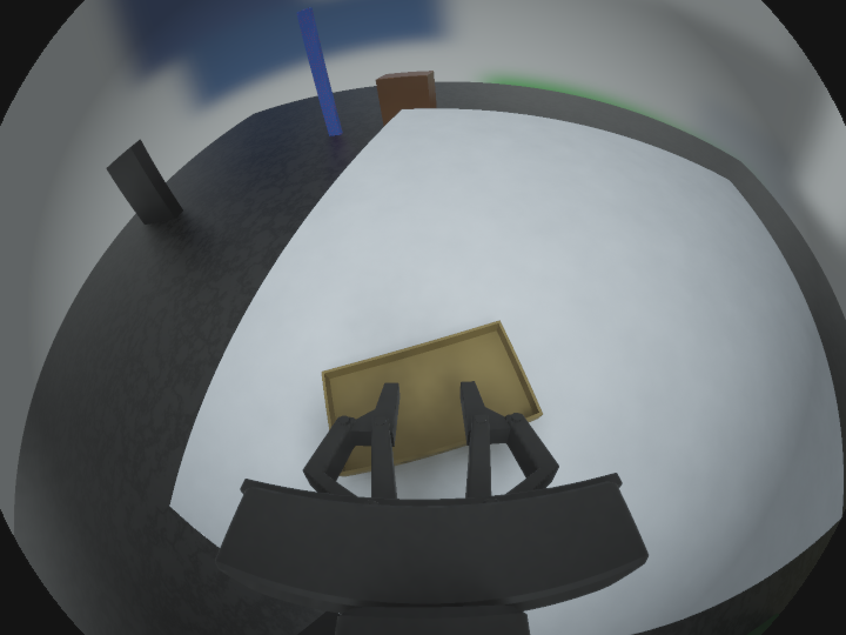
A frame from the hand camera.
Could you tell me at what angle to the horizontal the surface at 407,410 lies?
0 degrees
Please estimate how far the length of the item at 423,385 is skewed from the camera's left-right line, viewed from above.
16 degrees
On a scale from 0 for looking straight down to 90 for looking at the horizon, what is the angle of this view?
33 degrees
